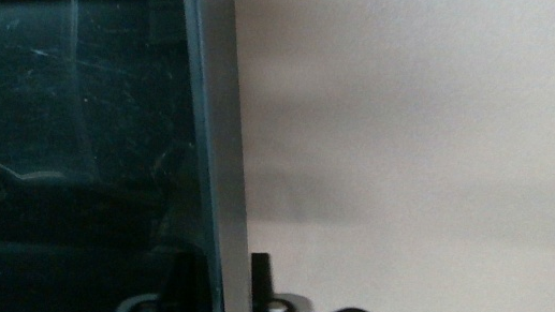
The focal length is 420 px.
Q1. Verify: TCP axis passes within 40 mm of the black open-topped box at column 73, row 146. (Y/N)
A1. N

Q2. In the direction the fingers point, how far is the black open-topped box at column 73, row 146 ahead of the jaws?
A2. 48 mm

